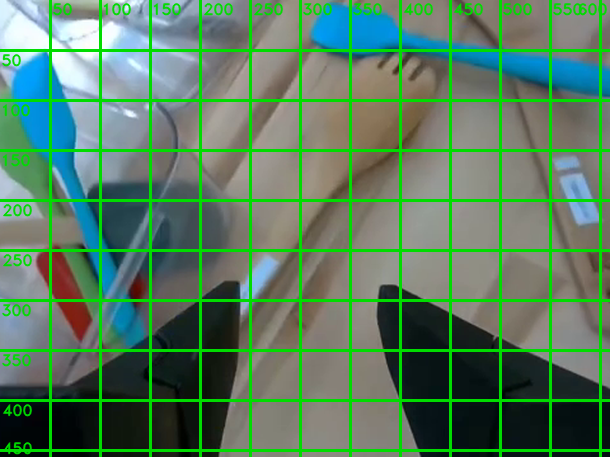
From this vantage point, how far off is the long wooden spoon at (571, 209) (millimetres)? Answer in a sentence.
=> In this image, the depth of the long wooden spoon at (571, 209) is roughly 227 mm.
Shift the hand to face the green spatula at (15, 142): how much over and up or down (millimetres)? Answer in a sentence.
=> The sideways and vertical offset from the gripper's axis to the green spatula at (15, 142) is 171 mm to the left and 20 mm up.
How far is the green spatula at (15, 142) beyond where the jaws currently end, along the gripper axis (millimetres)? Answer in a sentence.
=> Ignoring sideways offset, the green spatula at (15, 142) is ahead of the fingertips along the gripper's pointing direction by 166 mm.
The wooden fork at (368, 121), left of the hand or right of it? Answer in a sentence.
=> With respect to the fingers, the wooden fork at (368, 121) is located on the right.
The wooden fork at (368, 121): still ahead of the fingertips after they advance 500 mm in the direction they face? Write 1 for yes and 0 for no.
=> 0
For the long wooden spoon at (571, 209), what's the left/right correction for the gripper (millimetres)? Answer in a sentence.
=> Measured sideways from the fingers, the position of the long wooden spoon at (571, 209) is 158 mm to the right.
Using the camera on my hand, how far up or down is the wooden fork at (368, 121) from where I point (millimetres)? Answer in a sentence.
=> To line the gripper up with the wooden fork at (368, 121) in its own frame, it must move 31 mm up.
